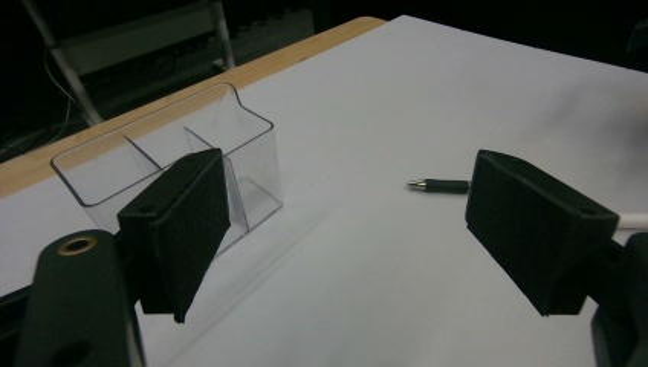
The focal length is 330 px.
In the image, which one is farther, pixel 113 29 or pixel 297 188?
pixel 113 29

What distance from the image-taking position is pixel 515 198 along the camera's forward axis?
86 mm

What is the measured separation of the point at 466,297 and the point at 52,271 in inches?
9.50

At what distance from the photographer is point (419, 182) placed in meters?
0.307

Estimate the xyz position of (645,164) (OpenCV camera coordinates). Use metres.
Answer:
(0.324, -0.018, 0.329)

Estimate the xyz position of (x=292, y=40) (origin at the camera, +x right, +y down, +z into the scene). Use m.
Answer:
(-0.198, -0.942, 2.188)

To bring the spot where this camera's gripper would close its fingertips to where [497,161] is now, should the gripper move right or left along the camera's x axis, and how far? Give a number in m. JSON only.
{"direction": "right", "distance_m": 0.039}

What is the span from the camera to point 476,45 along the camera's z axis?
533 mm

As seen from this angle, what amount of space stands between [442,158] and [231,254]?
229 millimetres

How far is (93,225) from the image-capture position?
0.946ft

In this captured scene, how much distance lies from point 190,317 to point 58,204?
0.622 ft

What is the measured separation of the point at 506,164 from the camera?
93 millimetres

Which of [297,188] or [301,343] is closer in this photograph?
[301,343]

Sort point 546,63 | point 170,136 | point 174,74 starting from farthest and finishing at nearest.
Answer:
point 174,74 → point 546,63 → point 170,136

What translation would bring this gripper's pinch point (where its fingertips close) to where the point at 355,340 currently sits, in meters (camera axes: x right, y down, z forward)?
(0.011, 0.096, 0.103)

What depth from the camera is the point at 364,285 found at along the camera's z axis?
0.800 ft

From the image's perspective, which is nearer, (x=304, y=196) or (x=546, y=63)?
(x=304, y=196)

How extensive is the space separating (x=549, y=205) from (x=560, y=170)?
313 mm

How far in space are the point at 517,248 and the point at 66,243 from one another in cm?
10.6

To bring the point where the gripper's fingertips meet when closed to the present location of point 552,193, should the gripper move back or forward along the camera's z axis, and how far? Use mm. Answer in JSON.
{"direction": "back", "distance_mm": 35}

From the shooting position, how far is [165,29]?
155.1cm

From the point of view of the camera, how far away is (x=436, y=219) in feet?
0.942

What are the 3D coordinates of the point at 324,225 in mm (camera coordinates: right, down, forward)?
(2, 37, 285)

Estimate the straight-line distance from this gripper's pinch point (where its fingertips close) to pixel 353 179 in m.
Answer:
0.213

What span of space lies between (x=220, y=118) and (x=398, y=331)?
0.210m

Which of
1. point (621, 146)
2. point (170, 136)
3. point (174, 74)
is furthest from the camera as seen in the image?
point (174, 74)

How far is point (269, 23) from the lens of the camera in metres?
2.398
